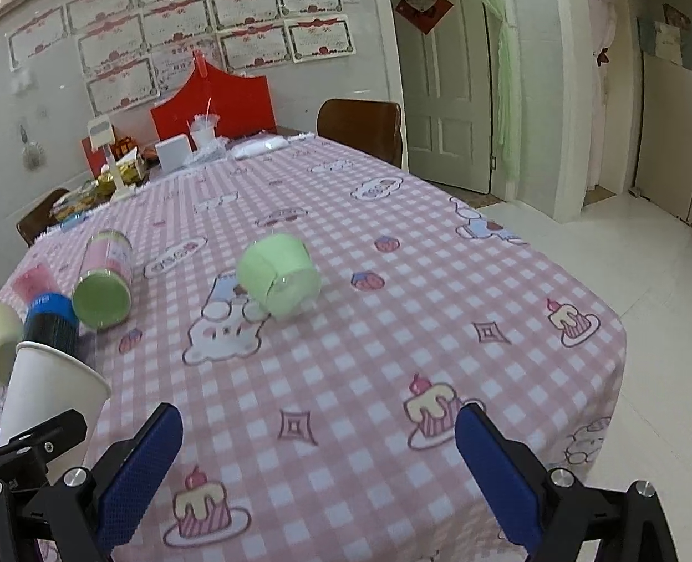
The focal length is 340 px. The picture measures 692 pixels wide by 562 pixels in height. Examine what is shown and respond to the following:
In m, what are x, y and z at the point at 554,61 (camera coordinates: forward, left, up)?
(1.396, -1.224, 1.288)

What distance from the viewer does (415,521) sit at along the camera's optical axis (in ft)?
0.455

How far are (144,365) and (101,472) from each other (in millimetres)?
216

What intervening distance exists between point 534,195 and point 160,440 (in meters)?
2.422

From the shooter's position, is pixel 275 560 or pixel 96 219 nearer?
pixel 275 560

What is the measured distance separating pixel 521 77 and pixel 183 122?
1.919 metres

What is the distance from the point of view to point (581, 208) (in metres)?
1.937

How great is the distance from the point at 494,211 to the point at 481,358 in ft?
6.826

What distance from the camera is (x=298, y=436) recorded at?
0.619 ft

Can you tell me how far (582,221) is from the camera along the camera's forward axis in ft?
6.182

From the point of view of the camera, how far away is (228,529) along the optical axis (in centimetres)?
13.9

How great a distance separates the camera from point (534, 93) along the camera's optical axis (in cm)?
163.8

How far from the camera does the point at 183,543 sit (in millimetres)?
129

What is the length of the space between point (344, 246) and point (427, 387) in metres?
0.193

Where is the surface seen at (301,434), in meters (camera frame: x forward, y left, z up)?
(0.189, 0.026, -0.092)

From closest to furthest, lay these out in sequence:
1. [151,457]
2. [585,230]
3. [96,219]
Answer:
[151,457], [96,219], [585,230]

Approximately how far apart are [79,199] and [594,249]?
7.861 feet

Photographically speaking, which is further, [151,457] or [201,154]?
[201,154]

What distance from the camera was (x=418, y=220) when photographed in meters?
0.395

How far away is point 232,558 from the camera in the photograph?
12.5 cm

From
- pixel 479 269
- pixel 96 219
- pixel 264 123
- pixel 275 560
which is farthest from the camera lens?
pixel 264 123

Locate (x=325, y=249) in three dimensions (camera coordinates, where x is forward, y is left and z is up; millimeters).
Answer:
(365, 21, 34)

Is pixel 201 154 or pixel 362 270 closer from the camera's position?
pixel 362 270
